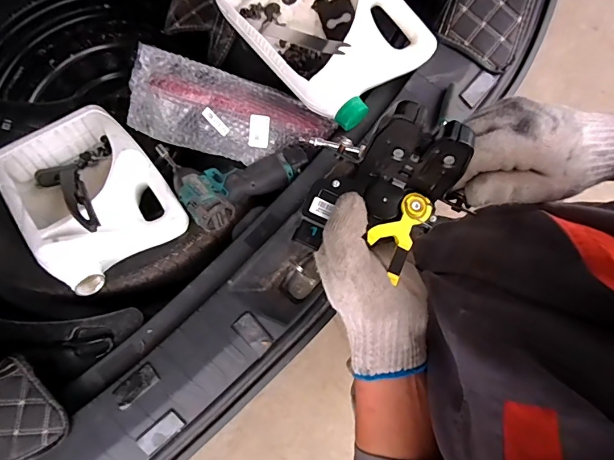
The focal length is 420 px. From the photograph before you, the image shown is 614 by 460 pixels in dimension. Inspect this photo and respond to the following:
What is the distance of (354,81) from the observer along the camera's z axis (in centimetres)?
62.3

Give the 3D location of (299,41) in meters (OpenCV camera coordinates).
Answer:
(-0.010, -0.287, 0.638)

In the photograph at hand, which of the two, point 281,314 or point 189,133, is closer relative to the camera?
point 281,314

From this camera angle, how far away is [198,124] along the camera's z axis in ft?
2.21

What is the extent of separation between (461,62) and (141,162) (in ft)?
1.71

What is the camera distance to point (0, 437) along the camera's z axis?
1.743 feet

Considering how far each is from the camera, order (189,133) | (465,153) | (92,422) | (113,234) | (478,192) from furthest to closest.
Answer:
(189,133) > (113,234) > (92,422) > (478,192) > (465,153)

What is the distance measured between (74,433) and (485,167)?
1.924 feet

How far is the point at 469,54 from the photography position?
0.63 m

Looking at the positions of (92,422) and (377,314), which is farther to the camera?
(92,422)

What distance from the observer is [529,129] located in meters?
0.28

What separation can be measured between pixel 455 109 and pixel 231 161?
35.6cm

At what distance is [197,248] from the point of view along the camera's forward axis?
0.69 metres

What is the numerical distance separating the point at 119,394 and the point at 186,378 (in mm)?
89

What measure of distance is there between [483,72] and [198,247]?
20.57 inches

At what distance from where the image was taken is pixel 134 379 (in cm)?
56.3

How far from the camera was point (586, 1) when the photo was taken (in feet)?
4.94

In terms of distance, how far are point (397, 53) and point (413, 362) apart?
1.594 ft

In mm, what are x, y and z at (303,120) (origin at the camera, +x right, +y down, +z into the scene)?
(-6, -181, 694)

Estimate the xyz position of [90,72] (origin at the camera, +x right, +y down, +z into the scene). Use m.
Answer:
(-0.454, -0.330, 0.890)

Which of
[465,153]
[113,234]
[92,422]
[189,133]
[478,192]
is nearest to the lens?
[465,153]

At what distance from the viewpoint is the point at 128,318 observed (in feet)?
2.08

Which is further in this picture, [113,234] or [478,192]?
[113,234]
